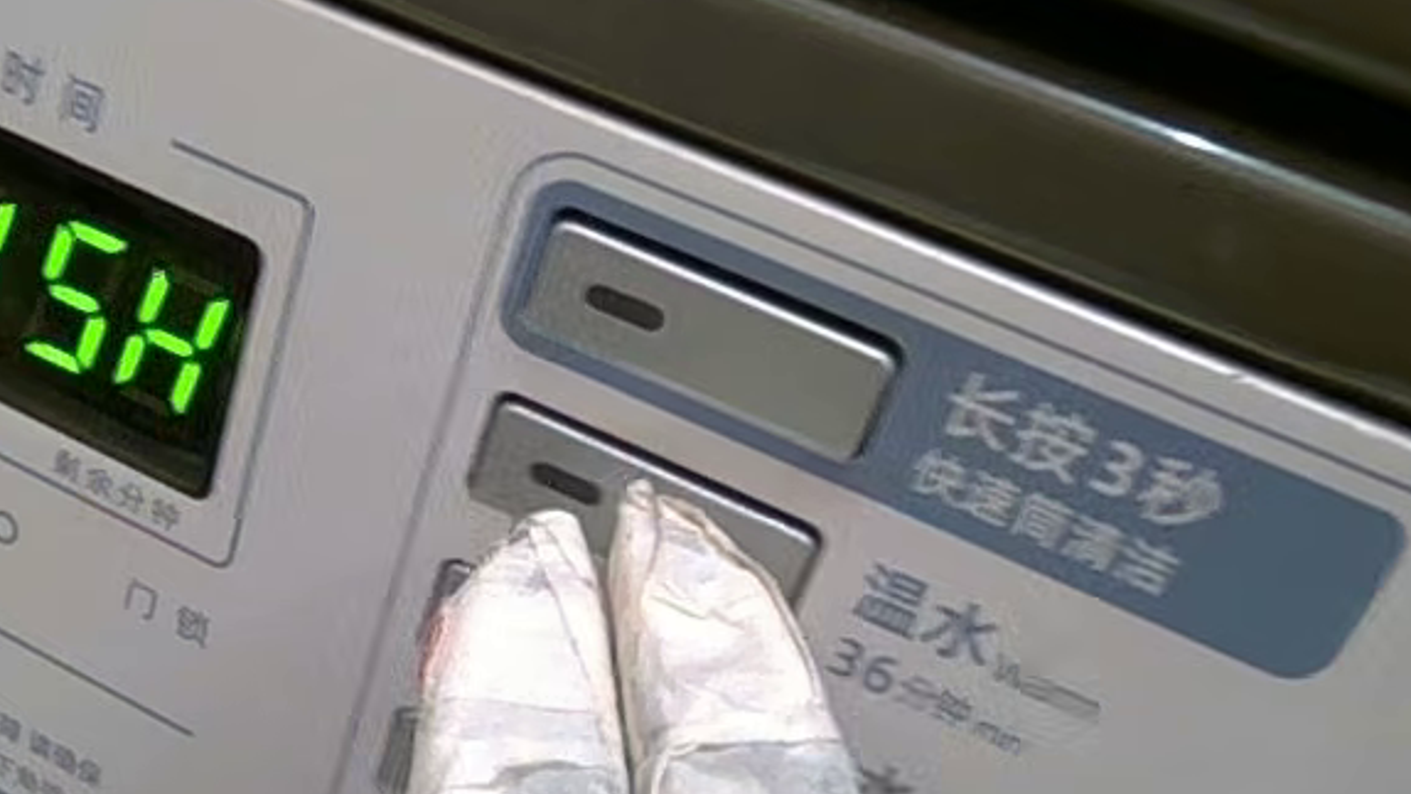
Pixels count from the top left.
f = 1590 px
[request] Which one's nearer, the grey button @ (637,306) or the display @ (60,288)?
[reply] grey button
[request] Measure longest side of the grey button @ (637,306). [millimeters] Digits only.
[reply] 29
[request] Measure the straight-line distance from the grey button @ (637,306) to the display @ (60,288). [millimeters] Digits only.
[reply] 57
